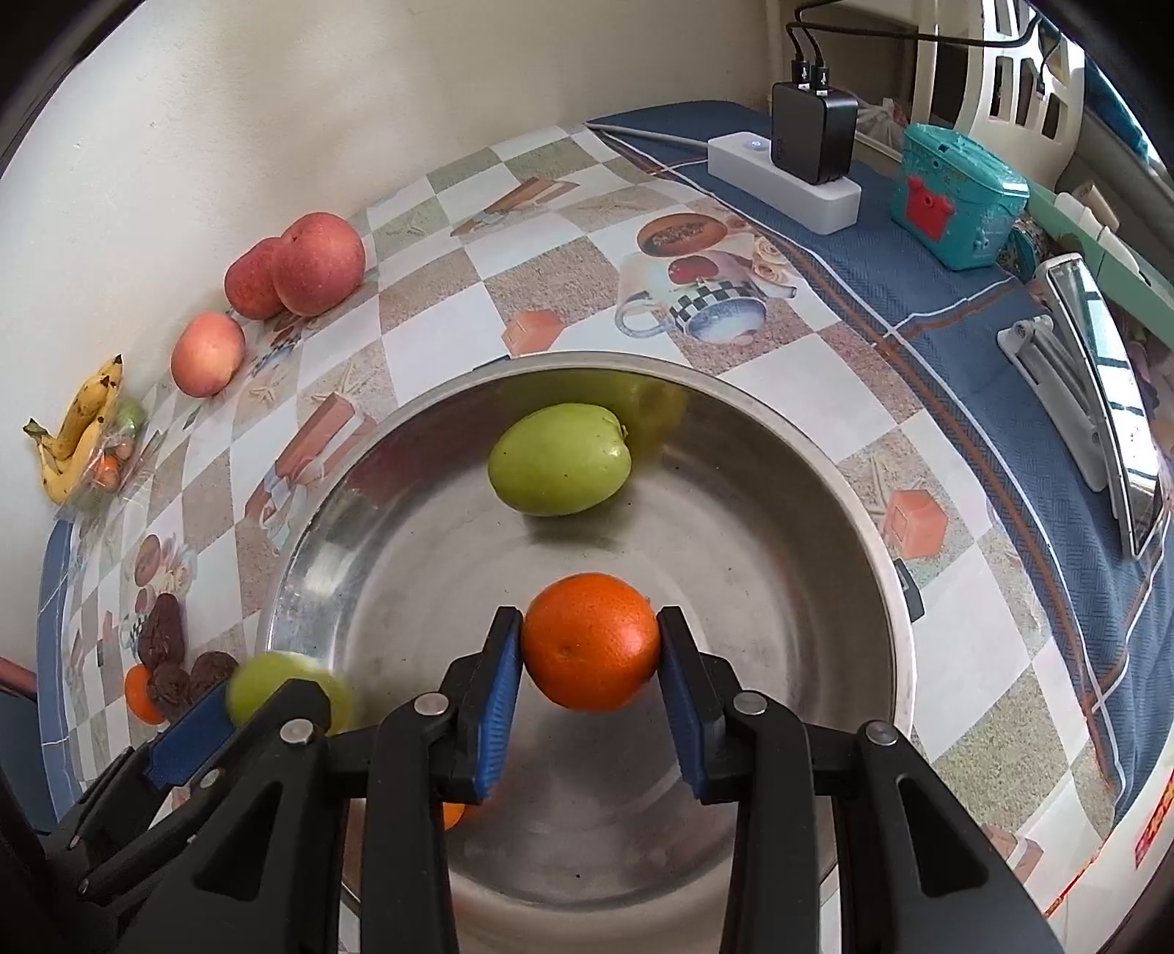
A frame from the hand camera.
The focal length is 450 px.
Using a camera frame where z increases straight out from the lens, is the z value of the white power strip smaller than that of the orange at <588, 630>? Answer in JSON.
Answer: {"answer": "no"}
Does `assert z(the white power strip) <= z(the orange at <588, 630>)` pass, with z the distance along the camera's optical axis? Answer in JSON.
Answer: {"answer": "no"}
If y coordinates were measured upward from the bottom edge of the photo, which of the white power strip or the orange at <588, 630> would have the larger y? Answer in JSON.
Answer: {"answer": "the white power strip"}
